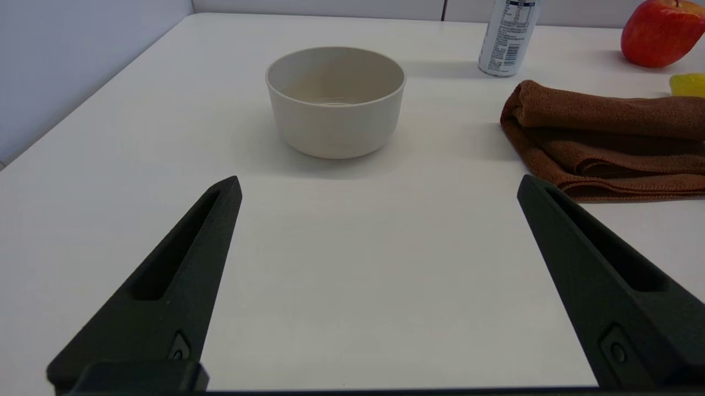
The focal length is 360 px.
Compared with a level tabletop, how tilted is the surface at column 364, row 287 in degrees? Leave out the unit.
0

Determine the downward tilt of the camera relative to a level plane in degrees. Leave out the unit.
43

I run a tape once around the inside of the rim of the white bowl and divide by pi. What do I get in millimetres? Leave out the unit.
106

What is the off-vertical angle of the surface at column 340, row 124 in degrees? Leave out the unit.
10

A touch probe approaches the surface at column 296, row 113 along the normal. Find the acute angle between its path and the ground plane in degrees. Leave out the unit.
7

